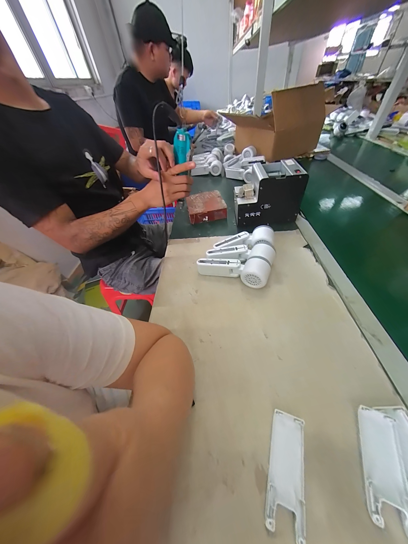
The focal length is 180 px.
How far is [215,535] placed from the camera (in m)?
0.190

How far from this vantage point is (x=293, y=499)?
0.198 meters

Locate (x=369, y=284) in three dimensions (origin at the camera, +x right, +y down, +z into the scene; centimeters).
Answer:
(74.4, 5.7, 79.4)

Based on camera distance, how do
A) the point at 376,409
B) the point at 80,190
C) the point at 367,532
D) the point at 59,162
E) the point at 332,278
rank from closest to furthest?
the point at 367,532 → the point at 376,409 → the point at 332,278 → the point at 59,162 → the point at 80,190

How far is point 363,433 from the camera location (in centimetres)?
22.7

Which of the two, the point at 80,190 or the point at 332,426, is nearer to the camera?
the point at 332,426

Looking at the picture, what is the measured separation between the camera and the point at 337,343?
0.312m

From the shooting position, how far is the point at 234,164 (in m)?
0.841

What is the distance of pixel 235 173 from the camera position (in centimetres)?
82.6

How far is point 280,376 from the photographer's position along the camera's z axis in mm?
286

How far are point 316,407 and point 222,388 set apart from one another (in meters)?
0.135

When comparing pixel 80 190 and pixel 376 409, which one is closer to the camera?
pixel 376 409

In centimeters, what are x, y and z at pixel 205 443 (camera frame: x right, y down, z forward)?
(0.2, 23.2, 23.8)

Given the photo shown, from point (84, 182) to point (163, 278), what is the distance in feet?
1.279

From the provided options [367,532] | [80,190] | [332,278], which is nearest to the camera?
[367,532]

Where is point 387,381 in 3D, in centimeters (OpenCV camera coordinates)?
(28.0, 16.6, 26.8)

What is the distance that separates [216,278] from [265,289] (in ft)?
0.384

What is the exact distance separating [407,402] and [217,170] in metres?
0.956

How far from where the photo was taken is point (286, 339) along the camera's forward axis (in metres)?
0.326

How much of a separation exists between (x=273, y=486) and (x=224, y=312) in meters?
0.238

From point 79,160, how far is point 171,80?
4.013ft

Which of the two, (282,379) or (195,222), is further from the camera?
(195,222)

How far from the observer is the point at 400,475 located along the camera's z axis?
0.656ft
